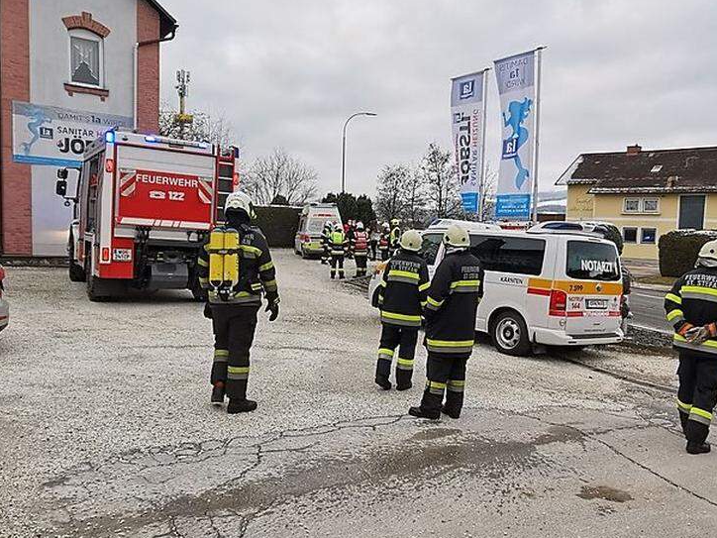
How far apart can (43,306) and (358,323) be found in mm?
5450

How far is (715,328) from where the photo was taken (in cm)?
527

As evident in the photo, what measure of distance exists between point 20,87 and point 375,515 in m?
17.1

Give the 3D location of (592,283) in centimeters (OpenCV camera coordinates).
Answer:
(327, 21, 913)

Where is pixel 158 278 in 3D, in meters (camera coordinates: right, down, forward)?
(-3.63, 0.19, 11.80)

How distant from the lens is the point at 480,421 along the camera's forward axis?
5756 mm

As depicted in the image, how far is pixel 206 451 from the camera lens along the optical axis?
461 centimetres

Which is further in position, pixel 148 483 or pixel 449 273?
pixel 449 273

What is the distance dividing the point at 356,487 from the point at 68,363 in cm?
427

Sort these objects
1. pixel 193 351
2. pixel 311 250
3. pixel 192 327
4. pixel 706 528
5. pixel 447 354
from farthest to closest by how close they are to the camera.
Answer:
pixel 311 250 → pixel 192 327 → pixel 193 351 → pixel 447 354 → pixel 706 528

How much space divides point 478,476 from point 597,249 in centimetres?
563

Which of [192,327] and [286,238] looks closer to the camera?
[192,327]

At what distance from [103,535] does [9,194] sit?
16.2 metres

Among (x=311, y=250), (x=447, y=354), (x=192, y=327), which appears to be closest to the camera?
(x=447, y=354)

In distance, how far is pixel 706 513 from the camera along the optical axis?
13.4 ft

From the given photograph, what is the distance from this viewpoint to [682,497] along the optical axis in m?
4.33

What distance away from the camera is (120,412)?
5.38m

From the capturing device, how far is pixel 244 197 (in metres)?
5.73

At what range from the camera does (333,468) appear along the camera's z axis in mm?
4441

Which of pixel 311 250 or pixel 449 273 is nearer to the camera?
pixel 449 273

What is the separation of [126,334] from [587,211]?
43662 mm

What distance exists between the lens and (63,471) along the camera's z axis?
13.6 ft

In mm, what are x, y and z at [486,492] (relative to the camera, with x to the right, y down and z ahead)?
(827, 1447, 4181)
